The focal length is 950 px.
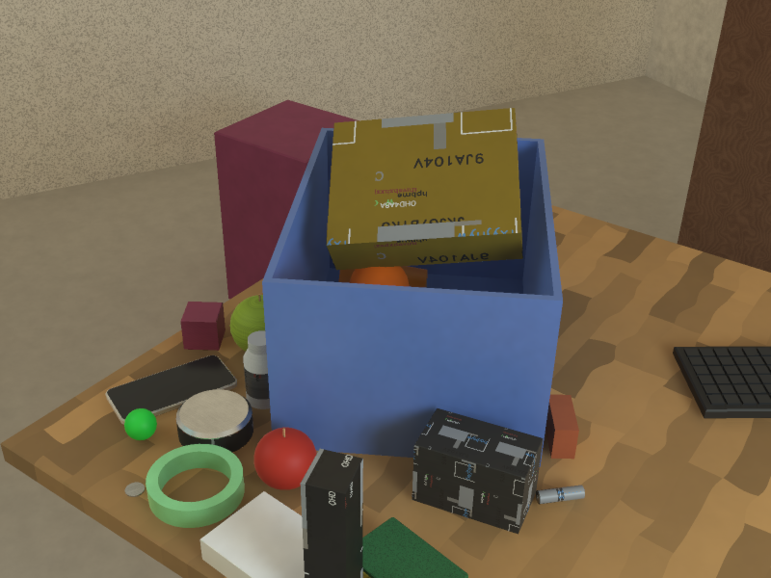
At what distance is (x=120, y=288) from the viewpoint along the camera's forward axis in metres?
2.975

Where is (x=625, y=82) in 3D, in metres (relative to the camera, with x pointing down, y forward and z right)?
(-1.005, 4.618, 1.169)

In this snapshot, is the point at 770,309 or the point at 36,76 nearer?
the point at 770,309

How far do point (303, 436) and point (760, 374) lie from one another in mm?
580

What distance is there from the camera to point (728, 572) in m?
0.930

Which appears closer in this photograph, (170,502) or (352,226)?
(170,502)

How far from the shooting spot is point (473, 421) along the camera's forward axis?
3.267ft

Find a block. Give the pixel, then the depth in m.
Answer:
(562, 427), 1.046 m

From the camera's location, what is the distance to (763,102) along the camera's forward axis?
1850mm

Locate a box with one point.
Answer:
(425, 191)

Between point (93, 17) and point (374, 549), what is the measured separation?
2873mm

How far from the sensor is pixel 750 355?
1.208 m

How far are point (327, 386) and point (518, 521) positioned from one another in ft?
0.798

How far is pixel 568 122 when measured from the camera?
4.173m

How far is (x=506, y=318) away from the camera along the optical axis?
0.951 metres

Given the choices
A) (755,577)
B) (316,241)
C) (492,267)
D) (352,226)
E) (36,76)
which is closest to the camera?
(755,577)

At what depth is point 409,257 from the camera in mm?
1098

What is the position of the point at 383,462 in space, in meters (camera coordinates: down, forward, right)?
(0.193, 1.054, -0.003)

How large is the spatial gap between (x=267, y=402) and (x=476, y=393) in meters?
0.265
